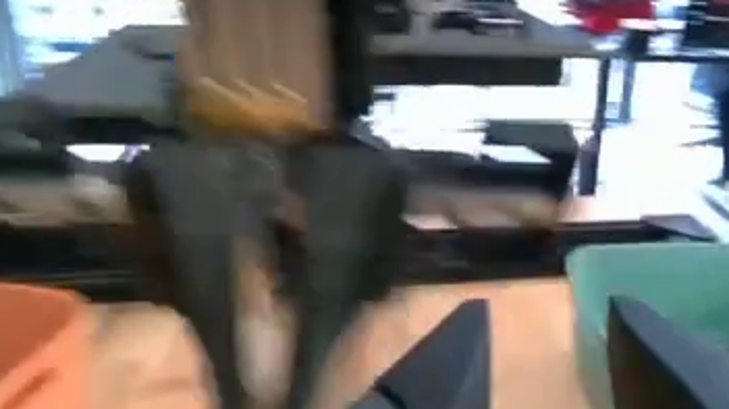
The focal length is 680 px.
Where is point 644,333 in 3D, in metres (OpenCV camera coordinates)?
(0.036, 0.017, 0.083)

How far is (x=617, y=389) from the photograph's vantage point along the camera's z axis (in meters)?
0.09

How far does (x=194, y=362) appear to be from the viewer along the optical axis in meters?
0.51

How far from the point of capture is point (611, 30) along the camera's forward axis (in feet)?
7.47

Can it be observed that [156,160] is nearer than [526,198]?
Yes

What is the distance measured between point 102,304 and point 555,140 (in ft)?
1.57

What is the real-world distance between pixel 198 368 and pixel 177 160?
353 millimetres

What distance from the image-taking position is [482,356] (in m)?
0.08

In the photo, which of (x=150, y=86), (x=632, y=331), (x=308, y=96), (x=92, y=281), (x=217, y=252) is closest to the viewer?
(x=632, y=331)

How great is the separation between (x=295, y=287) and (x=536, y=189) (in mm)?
88

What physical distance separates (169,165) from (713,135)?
116.20 inches

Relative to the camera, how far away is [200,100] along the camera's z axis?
0.649 feet

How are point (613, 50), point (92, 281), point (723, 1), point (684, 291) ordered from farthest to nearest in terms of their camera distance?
point (613, 50) > point (723, 1) > point (92, 281) > point (684, 291)

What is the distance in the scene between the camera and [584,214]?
2.294ft

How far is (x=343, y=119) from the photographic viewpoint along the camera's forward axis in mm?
203

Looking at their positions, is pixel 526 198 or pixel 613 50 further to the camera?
pixel 613 50

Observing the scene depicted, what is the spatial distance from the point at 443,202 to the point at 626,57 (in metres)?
2.22

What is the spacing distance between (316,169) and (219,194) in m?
0.03

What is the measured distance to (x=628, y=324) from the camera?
0.286 ft

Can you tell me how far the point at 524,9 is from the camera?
40.88 inches

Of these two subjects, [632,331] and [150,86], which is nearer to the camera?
[632,331]

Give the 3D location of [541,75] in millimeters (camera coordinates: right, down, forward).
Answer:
(251, -183, 932)

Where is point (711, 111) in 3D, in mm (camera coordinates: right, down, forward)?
(1395, -380, 2527)
